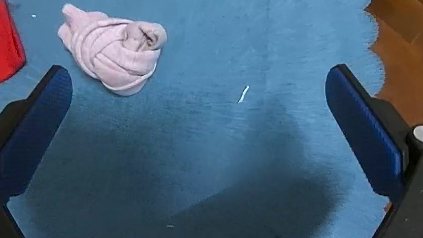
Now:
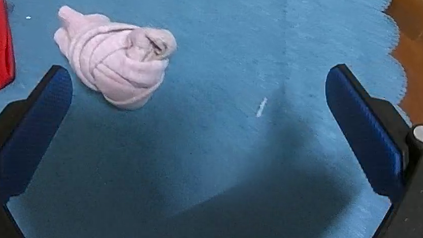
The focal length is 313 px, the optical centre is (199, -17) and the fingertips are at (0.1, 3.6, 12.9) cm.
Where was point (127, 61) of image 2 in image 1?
[123, 51]
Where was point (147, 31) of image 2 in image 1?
[140, 24]
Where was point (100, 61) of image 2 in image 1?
[99, 51]
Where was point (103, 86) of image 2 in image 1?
[102, 74]
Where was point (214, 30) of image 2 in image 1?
[203, 27]
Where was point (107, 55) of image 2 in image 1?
[105, 45]
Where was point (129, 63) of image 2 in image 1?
[125, 53]
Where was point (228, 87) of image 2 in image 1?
[215, 77]
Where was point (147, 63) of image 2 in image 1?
[141, 53]
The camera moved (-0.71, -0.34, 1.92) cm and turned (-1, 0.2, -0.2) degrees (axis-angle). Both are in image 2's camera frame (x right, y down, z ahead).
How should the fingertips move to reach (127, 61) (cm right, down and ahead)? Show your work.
Same point in image 1: (123, 51)
Lens distortion: small
Corrected for the turn = (123, 51) rotated by (1, -0.2, 0.2) degrees = (122, 45)
Shift in y = 45 - 61 = -16 px
Pixels from centre = 45 - (-17) = 62 px
Depth = (focal length * move down - pixels from centre * move ahead) / shift = (313 * (-0.34) - 62 * 1.92) / (-16) = (-106.42 - 119.04) / (-16) = -225.46 / (-16) = 14.1 cm
Right of the camera ≈ -3.4 cm
Down from the camera ≈ 3.7 cm
Offset = (right, down, depth) - fingertips = (-3.4, 3.7, 14.1) - (0.1, 3.6, 12.9) = (-3.5, 0.1, 1.2) cm
Between the fingers? maybe
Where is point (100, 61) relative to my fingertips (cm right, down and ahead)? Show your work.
Same point in image 1: (99, 51)
Lens distortion: small
Corrected for the turn = (99, 51) rotated by (1, -0.2, 0.2) degrees = (98, 45)
Shift in y = 45 - 61 = -16 px
Pixels from centre = 45 - (-17) = 62 px
Depth = (focal length * move down - pixels from centre * move ahead) / shift = (313 * (-0.34) - 62 * 1.92) / (-16) = (-106.42 - 119.04) / (-16) = -225.46 / (-16) = 14.1 cm
Right of the camera ≈ -4.7 cm
Down from the camera ≈ 3.7 cm
Offset = (right, down, depth) - fingertips = (-4.7, 3.7, 14.1) - (0.1, 3.6, 12.9) = (-4.8, 0.1, 1.2) cm
Between the fingers? maybe
